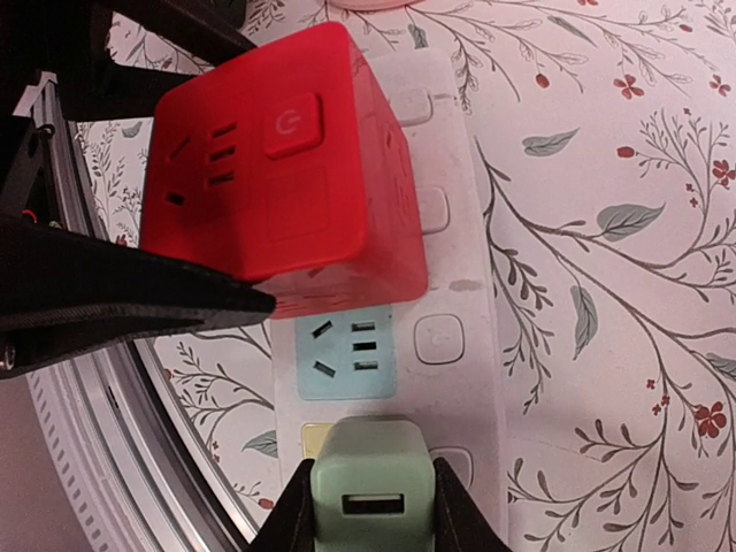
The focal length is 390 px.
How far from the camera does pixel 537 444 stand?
0.128m

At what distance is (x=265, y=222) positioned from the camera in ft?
0.239

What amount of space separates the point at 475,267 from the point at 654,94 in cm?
12.7

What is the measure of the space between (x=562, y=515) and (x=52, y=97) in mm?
596

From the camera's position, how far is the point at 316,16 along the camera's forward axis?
0.665 ft

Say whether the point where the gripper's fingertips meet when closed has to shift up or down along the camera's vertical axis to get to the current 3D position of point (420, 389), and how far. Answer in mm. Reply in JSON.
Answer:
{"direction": "up", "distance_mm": 17}

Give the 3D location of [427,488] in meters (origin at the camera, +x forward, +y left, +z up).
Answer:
(0.071, -0.012, -0.043)

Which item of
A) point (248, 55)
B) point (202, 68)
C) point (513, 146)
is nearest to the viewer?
point (248, 55)

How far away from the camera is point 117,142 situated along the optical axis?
0.247m

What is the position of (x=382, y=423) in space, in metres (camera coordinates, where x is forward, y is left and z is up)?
(0.102, -0.003, -0.041)

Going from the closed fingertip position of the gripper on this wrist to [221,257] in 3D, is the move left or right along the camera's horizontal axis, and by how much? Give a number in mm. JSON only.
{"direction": "left", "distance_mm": 31}

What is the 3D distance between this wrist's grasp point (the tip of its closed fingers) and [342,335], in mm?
48

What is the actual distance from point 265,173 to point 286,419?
8.6cm

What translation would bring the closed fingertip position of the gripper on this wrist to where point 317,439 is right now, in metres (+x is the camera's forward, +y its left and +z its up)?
(0.028, 0.018, -0.002)

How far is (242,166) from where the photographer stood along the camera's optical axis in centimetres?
7.8

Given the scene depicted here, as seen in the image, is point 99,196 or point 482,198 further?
point 99,196

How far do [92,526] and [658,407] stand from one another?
13.52 inches

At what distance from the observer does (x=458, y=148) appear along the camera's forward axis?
125mm

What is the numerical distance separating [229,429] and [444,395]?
4.43 inches

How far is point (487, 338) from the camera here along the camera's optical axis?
113mm

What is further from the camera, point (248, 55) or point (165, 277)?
point (248, 55)

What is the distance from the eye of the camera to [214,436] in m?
0.173

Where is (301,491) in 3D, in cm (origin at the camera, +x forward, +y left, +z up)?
(7.6, 1.5, -4.7)

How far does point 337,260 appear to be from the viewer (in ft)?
0.222

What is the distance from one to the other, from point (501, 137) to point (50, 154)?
40.6 cm

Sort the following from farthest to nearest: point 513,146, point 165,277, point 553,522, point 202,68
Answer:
1. point 202,68
2. point 513,146
3. point 553,522
4. point 165,277
